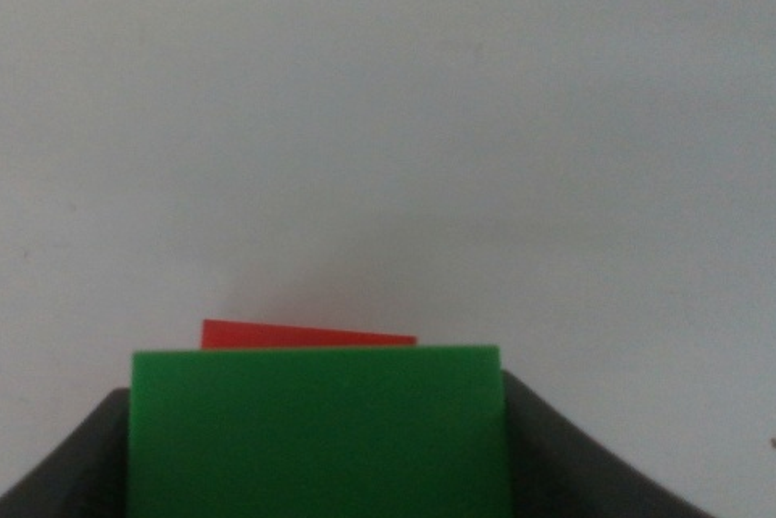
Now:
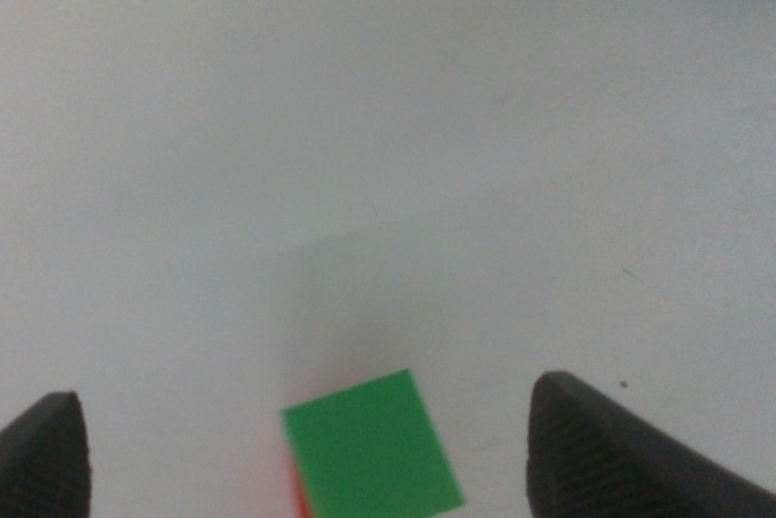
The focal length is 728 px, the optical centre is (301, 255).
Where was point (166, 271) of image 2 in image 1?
[118, 11]
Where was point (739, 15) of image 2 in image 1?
out of view
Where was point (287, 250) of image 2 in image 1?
[310, 42]
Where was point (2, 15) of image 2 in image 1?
out of view
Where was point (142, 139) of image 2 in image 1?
out of view
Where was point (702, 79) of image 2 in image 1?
out of view
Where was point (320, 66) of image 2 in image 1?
out of view
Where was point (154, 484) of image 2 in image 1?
out of view
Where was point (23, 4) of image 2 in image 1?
out of view
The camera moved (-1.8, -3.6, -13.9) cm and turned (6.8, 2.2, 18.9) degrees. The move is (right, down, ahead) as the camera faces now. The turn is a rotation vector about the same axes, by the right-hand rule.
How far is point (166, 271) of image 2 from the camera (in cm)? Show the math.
In image 1: (118, 11)
Lens distortion: small
Without the rotation = (118, 11) rotated by (-6.8, -2.2, -18.9) degrees = (39, 175)
Disparity in x = 39 - 166 = -127 px
Pixels from centre = 39 - 301 = -262 px
Depth = (focal length * move right - pixels from centre * move ahead) / disparity = (728 * (-1.8) - (-262) * (-13.9)) / (-127) = (-1310.4 - 3641.8) / (-127) = -4952.2 / (-127) = 39.0 cm
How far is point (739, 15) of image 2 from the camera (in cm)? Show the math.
In image 1: out of view, so can't triangulate
Depth by eye ~ 44.3 cm
